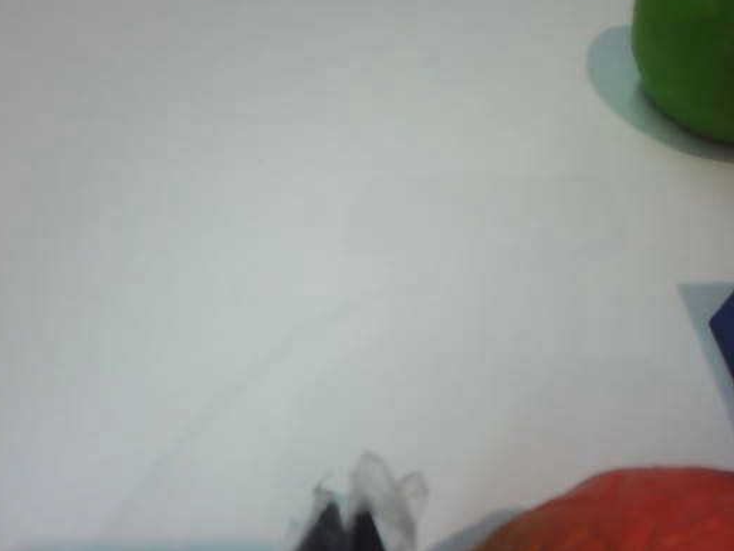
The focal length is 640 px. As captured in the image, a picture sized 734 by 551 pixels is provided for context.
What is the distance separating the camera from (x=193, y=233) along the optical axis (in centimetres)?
18.6

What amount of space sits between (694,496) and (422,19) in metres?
0.22

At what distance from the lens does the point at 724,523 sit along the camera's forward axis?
0.271 feet

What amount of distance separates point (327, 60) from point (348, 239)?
8.7 cm

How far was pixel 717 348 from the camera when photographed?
17.2 cm

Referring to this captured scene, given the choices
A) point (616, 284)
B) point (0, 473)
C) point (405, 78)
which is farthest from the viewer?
point (405, 78)

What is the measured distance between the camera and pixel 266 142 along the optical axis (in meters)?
0.21

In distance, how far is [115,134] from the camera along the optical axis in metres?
0.21

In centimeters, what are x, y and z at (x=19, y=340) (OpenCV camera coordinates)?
(-8.4, 1.6, 16.3)

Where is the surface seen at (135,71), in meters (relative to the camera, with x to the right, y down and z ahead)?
(-0.080, -0.070, 0.229)

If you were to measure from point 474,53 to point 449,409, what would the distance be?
6.03 inches

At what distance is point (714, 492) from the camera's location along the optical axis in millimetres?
89

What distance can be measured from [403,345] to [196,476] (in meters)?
0.06

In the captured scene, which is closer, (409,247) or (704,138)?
(409,247)

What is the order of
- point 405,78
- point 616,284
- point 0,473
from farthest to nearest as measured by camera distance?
point 405,78, point 616,284, point 0,473

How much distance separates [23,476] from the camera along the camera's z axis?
0.468 ft

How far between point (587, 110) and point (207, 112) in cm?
13.4

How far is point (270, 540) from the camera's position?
0.450ft

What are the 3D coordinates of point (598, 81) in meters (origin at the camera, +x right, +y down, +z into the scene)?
(0.089, -0.074, 0.243)

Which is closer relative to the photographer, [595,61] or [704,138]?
[704,138]

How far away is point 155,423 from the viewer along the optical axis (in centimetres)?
15.1

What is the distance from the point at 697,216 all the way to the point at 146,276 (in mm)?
168

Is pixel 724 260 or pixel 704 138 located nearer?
pixel 724 260
